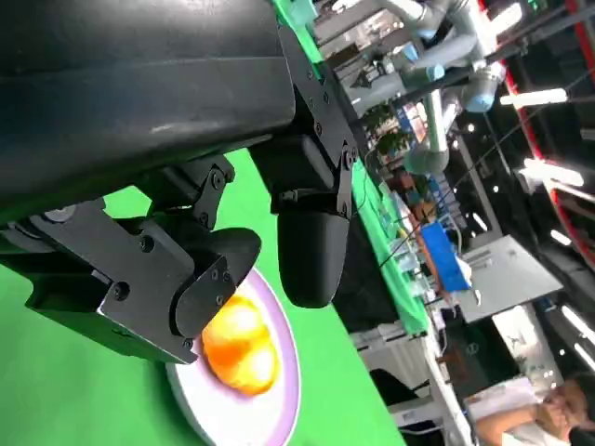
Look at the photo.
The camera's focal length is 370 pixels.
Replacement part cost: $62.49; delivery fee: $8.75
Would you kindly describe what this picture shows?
A black robotic gripper is held over a green surface with a pale, round plate holding something orange and yellow, while robot arms, bright lights and a cluttered workspace appear in the background.
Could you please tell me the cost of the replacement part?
The replacement part costs $62.49.
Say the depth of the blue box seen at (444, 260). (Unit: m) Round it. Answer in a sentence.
The distance between the lens and the blue box seen at (444, 260) is 1.16 metres.
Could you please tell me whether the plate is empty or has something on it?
The plate has something on it.
